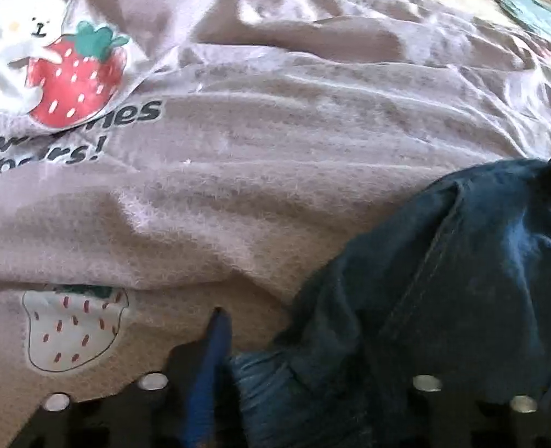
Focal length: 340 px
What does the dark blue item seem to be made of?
Fabric, possibly denim
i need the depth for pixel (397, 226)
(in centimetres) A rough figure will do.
12
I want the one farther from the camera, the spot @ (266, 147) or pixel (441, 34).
pixel (441, 34)
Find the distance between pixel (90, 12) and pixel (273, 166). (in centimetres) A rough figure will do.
23
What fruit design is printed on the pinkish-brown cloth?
Strawberries
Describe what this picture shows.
A dark blue piece of fabric lies on a wrinkled, pinkish-brown cloth printed with strawberries and some lettering, with dark gripper fingers at the bottom edge.
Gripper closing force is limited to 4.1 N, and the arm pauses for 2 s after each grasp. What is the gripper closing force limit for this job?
4.1 N
